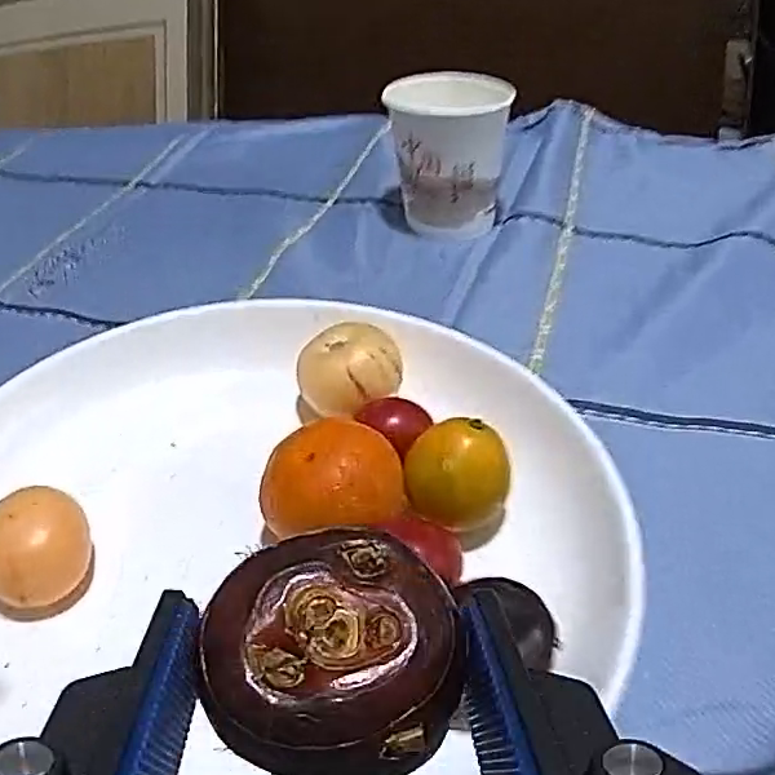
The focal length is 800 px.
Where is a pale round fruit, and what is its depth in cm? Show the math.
Pixel: (349, 363)
Edge pixels: (296, 372), (403, 363)
Size in pixels = √((403 − 296)² + (372 − 363)²) = 107 px
Real size ≈ 4.1 cm
Distance from the camera = focal length × real size / size in pixels = 800 × 4.1 / 107 = 30.7 cm
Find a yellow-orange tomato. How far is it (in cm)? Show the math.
Pixel: (456, 470)
Edge pixels: (404, 476), (510, 476)
Size in pixels = 510 − 404 = 106 px
Real size ≈ 3.5 cm
Distance from the camera = focal length × real size / size in pixels = 800 × 3.5 / 106 = 26.4 cm
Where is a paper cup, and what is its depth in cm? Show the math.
Pixel: (446, 154)
Edge pixels: (393, 155), (505, 155)
Size in pixels = 505 − 393 = 112 px
Real size ≈ 6.2 cm
Distance from the camera = focal length × real size / size in pixels = 800 × 6.2 / 112 = 44.3 cm
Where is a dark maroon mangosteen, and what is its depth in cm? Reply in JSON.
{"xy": [327, 655], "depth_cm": 10.8}
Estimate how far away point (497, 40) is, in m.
1.140
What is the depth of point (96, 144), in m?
0.627
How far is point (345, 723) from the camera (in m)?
0.104
